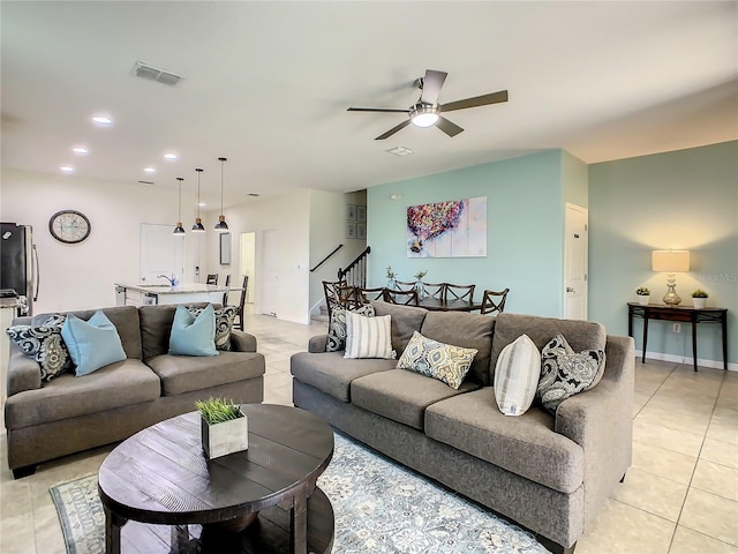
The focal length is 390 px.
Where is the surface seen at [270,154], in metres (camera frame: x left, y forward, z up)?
(1.36, 5.32, 1.69)

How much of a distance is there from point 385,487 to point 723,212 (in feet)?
17.7

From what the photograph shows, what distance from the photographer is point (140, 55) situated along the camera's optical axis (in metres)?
2.78

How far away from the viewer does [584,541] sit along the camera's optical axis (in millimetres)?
1811

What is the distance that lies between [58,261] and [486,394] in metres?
7.83

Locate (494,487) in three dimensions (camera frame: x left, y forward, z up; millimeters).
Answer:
(-609, 1881, -1025)

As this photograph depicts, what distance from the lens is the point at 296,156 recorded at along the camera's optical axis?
17.8ft

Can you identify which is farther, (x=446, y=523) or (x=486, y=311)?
(x=486, y=311)

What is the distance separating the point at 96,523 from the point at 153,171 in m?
5.82

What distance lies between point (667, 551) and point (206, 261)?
1190 cm

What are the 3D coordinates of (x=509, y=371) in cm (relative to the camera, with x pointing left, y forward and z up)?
(-75, 207, -50)

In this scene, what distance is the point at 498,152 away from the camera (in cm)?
523

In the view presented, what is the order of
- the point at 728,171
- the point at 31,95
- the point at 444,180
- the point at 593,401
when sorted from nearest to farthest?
the point at 593,401 < the point at 31,95 < the point at 728,171 < the point at 444,180

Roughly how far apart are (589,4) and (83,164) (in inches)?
269

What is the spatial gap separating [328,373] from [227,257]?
8821 millimetres

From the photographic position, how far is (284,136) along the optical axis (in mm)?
4566

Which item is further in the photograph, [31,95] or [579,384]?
[31,95]

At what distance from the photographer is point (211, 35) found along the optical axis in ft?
8.25

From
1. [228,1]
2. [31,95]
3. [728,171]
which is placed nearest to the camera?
[228,1]

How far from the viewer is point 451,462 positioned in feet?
6.77

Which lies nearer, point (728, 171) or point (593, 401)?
point (593, 401)

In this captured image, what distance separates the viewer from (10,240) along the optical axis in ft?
17.5

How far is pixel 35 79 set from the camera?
3.13m
